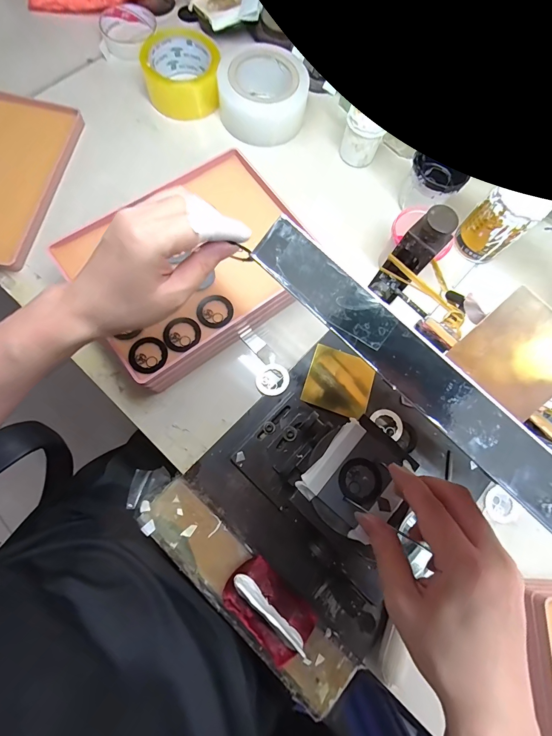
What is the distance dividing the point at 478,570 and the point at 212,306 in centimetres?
30.8

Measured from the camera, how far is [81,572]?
12.35 inches

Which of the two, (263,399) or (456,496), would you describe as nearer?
(456,496)

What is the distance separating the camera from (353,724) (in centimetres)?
68.7

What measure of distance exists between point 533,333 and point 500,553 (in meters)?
0.146

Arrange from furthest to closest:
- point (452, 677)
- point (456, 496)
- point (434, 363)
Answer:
point (456, 496), point (452, 677), point (434, 363)

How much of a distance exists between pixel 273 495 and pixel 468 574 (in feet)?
0.630

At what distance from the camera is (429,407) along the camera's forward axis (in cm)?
11.0

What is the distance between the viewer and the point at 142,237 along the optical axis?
0.222m

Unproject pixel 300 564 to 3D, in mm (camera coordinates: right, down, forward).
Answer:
(24, 197, 341)

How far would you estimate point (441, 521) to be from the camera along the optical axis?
22.6 cm

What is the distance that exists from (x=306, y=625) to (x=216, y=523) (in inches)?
4.87

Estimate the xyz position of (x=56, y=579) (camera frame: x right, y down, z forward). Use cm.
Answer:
(-19.0, 18.2, 29.2)

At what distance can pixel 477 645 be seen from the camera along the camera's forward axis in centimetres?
19.4

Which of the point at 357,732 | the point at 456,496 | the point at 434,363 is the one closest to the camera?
the point at 434,363

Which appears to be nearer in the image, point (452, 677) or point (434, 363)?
point (434, 363)

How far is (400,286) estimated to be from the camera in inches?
12.29

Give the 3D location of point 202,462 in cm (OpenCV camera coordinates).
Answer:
(-7.8, 10.0, 36.1)

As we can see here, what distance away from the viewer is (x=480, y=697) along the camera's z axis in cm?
18.9

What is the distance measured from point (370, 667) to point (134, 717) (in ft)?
0.732

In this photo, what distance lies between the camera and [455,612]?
198 millimetres

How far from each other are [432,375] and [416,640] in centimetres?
19.4
